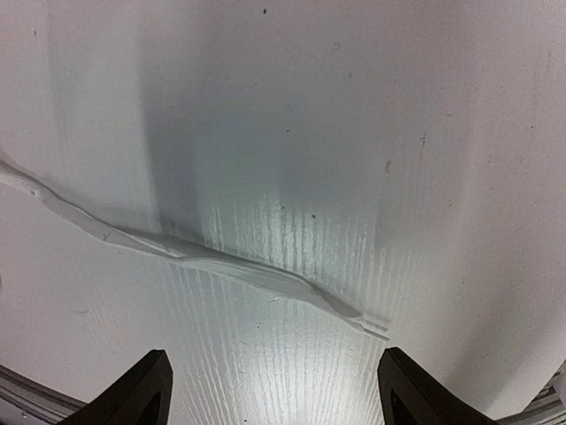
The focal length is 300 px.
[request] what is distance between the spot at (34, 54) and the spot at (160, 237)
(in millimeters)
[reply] 112 mm
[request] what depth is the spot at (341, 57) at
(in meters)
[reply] 0.096 m
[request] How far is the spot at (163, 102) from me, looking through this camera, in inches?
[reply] 4.2 in
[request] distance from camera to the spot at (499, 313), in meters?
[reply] 0.140 m
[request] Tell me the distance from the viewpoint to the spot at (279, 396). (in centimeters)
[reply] 18.1 cm
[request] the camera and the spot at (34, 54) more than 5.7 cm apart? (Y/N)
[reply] Y
